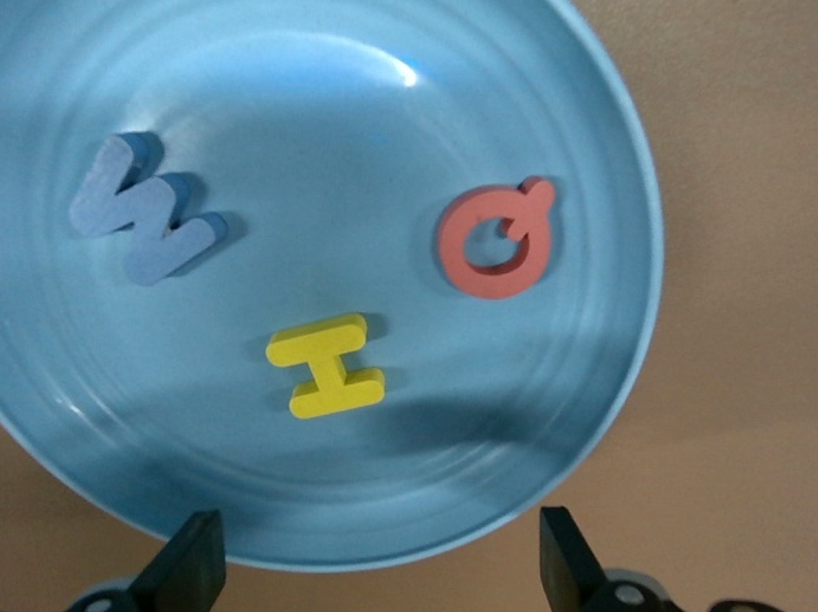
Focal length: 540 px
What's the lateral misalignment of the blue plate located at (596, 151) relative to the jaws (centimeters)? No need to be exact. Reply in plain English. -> The left/right gap between the gripper fingers and the blue plate located at (596, 151) measures 6 centimeters right.
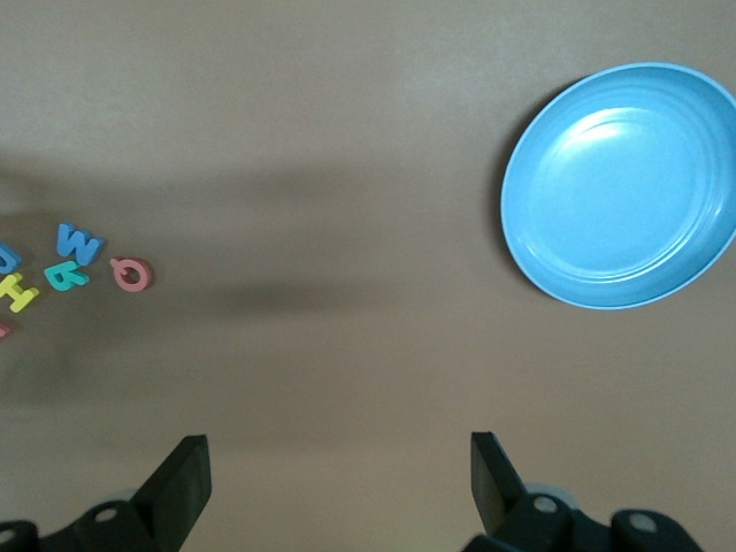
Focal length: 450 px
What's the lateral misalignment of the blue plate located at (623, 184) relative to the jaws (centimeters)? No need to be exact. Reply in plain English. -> The left/right gap between the gripper fingers and the blue plate located at (623, 184) measures 23 centimeters right.
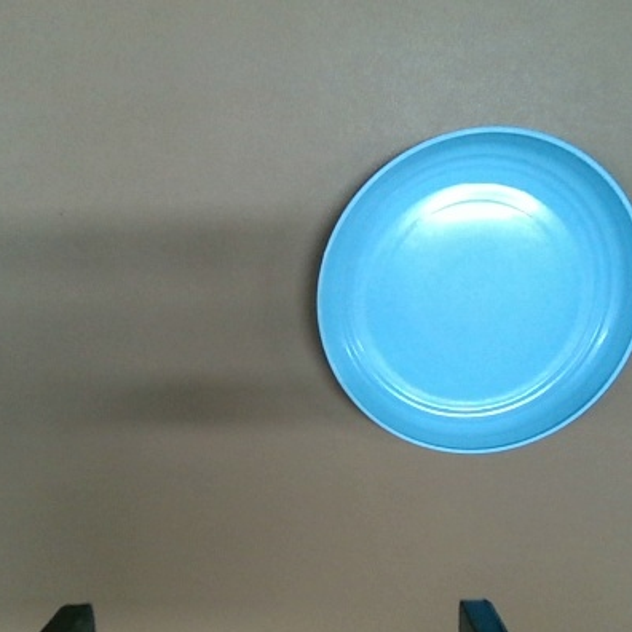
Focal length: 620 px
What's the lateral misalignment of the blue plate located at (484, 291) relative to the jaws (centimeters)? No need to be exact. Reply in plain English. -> The left/right gap between the gripper fingers and the blue plate located at (484, 291) measures 12 centimeters right.
